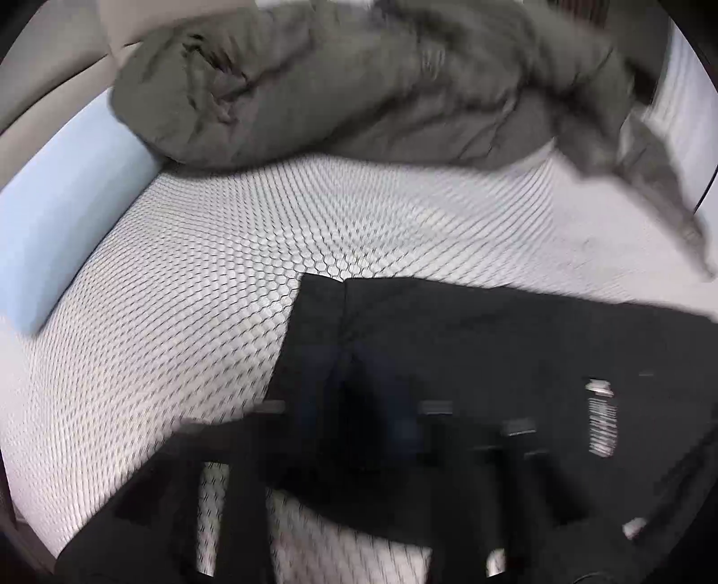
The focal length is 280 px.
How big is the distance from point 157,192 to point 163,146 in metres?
0.071

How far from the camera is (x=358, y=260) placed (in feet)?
0.814

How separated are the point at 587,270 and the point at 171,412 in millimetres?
464

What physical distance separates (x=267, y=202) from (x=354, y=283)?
0.152 m

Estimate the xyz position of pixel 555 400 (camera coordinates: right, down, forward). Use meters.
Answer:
(0.160, 0.089, 0.162)

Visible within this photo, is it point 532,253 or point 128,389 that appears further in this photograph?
point 532,253

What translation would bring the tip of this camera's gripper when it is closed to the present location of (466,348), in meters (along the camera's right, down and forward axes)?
(0.085, 0.011, 0.062)

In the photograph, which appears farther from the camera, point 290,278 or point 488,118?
point 488,118

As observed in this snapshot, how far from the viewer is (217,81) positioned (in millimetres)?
310

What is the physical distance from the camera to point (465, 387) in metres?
0.175

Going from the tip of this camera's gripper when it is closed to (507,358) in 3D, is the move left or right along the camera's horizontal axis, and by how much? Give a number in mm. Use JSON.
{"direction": "right", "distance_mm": 120}

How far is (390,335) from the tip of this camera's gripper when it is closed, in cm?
7.5

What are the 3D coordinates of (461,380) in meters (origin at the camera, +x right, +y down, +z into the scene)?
(0.077, 0.065, 0.178)

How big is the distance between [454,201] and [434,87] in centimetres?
16.3

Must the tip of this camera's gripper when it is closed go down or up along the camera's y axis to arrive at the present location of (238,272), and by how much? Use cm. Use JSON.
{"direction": "up", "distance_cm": 4.9}

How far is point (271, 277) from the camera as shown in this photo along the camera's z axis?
23.8cm

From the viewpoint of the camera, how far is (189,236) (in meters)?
0.269

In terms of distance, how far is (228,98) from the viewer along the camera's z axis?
11.92 inches

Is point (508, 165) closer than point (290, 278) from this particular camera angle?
No

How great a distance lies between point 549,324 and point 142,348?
367 millimetres

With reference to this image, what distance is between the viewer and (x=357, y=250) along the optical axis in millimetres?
256

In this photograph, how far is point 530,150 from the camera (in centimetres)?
35.1

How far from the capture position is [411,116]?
0.303 m

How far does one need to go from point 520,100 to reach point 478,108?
16.2 cm

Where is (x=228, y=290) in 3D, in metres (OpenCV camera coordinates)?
(-0.110, 0.003, 0.230)
